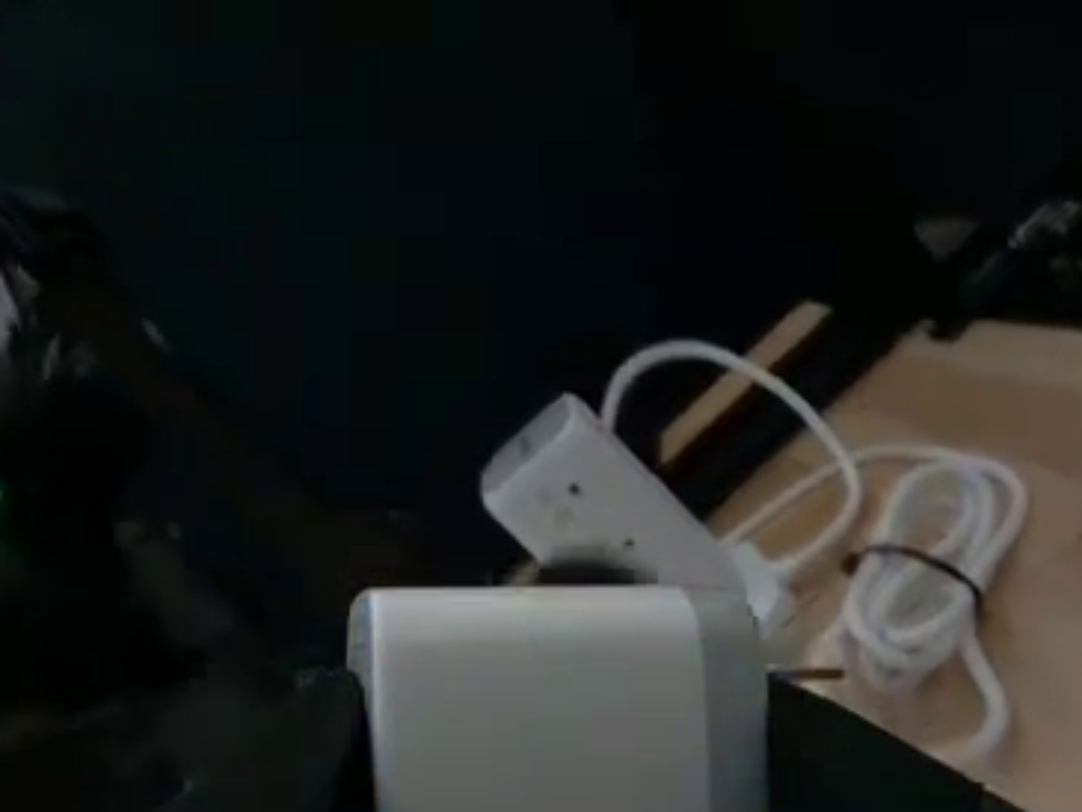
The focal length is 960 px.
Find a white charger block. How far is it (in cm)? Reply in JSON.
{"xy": [567, 697], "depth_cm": 8.9}
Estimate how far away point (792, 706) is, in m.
0.093
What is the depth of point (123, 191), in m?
0.973
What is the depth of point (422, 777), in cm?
8.7
